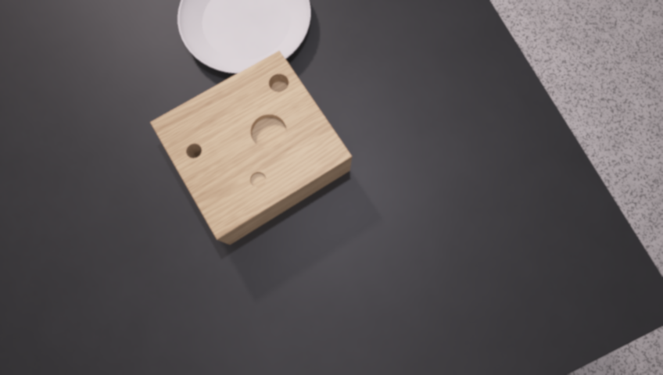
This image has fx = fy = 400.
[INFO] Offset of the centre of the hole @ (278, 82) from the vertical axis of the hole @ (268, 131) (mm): 49
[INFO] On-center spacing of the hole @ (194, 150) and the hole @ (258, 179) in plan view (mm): 65
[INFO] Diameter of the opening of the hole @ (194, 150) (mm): 14
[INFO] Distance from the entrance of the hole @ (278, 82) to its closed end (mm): 14
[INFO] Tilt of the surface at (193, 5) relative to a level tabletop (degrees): 26
